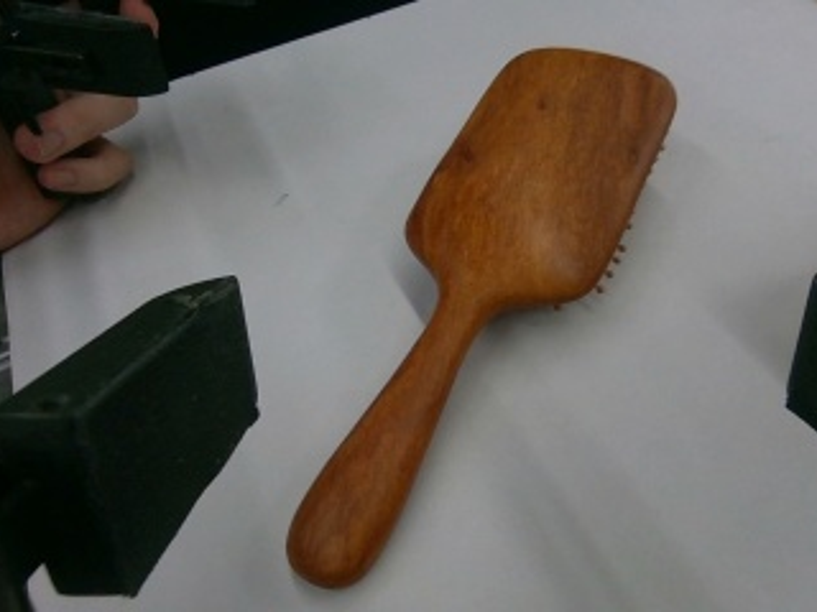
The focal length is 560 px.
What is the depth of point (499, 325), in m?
0.23
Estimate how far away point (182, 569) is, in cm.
17.8
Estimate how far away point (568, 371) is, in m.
0.21
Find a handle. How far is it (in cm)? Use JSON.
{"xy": [376, 465], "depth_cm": 17.2}
